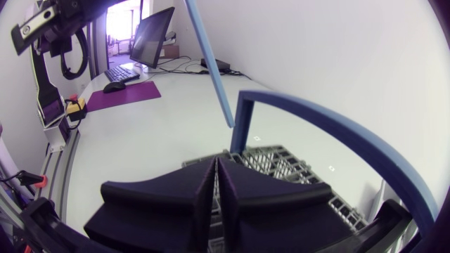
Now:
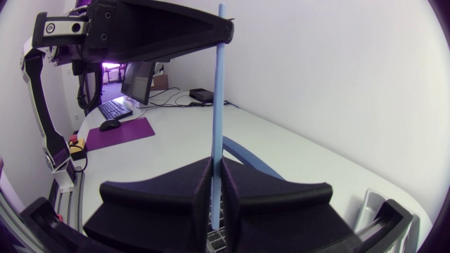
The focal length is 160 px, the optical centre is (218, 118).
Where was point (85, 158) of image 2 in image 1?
[83, 119]
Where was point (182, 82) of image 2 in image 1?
[194, 52]
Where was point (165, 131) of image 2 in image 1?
[172, 95]
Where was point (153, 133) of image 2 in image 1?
[159, 96]
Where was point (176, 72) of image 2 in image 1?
[188, 43]
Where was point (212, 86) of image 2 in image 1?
[224, 57]
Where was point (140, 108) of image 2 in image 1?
[148, 73]
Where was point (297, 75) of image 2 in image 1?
[316, 52]
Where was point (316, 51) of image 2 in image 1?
[338, 30]
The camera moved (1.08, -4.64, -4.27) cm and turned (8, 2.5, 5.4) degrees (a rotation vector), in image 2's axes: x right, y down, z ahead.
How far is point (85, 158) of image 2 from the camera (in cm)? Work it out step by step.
In image 1: (83, 119)
Lens distortion: too large to triangulate
Depth by eye ≈ 45.1 cm
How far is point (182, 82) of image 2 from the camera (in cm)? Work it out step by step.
In image 1: (194, 52)
Lens distortion: small
Corrected for the turn = (194, 52) rotated by (-8, -2.5, -5.4) degrees = (183, 79)
Disparity in y = 79 - 82 = -3 px, too small to triangulate
Depth by eye ≈ 175.7 cm
